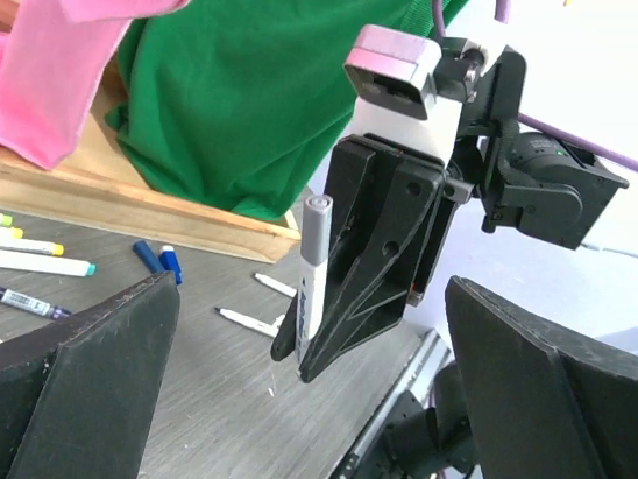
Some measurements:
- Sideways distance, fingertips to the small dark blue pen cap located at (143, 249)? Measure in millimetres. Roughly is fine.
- 163mm to the left.
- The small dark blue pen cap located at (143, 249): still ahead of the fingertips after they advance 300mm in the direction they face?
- No.
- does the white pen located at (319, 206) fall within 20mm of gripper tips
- No.
